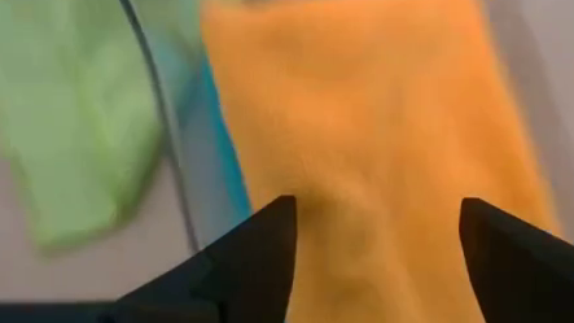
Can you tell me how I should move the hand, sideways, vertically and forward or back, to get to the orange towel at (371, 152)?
Left by 0.1 inches, up by 0.6 inches, forward by 0.5 inches

